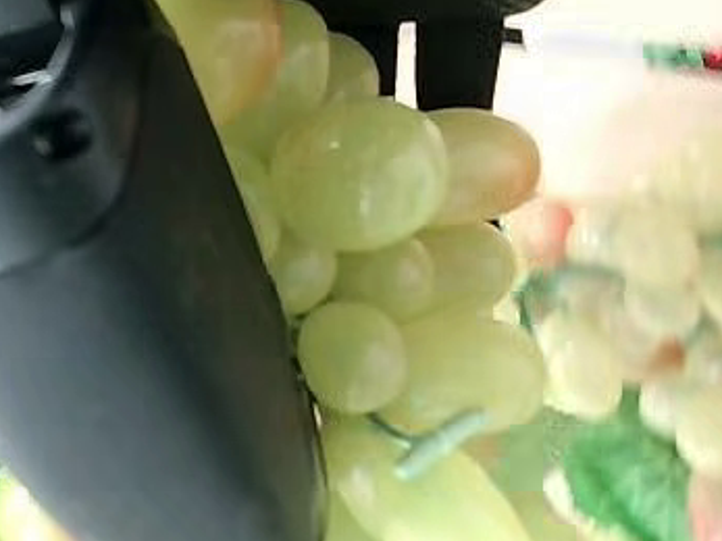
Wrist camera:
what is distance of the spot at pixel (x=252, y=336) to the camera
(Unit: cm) It's 7.3cm away.
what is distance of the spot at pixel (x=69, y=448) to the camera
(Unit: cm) It's 6.3cm away.
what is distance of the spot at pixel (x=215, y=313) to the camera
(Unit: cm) It's 6.5cm away.
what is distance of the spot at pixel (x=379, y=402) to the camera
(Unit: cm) It's 9.8cm away.
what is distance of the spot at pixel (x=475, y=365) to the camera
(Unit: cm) It's 10.9cm away.
